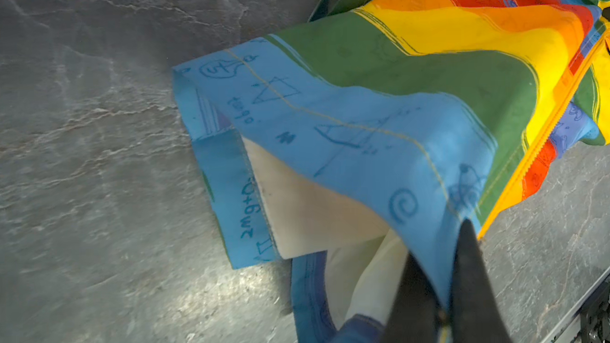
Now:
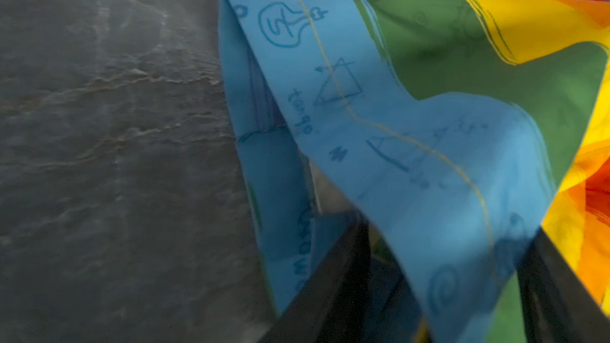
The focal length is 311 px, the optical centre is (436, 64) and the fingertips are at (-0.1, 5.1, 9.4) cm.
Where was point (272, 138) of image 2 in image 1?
[221, 138]
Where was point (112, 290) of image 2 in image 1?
[116, 246]
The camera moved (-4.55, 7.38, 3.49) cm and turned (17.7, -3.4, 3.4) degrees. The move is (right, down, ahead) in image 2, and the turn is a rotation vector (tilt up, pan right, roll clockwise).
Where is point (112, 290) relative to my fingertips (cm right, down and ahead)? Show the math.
Match in image 1: (116, 246)
Lens distortion: small
Without the rotation = (116, 246) rotated by (-17.7, 3.4, -3.4) degrees = (85, 415)
Parallax in y = 415 - 290 = 125 px
Pixels from centre = 415 - 64 = 351 px
Depth = (focal length * move down - pixels from centre * move ahead) / parallax = (311 * 7.38 - 351 * 3.49) / 125 = (2295.18 - 1224.99) / 125 = 1070.19 / 125 = 8.6 cm
Right of the camera ~ -9.0 cm
Down from the camera ~ 5.9 cm
From the fingertips = (right, down, depth) - fingertips = (-9.0, 5.9, 8.6) - (-0.1, 5.1, 9.4) = (-8.9, 0.8, -0.8) cm
Would closing now pinch that exact spot? no
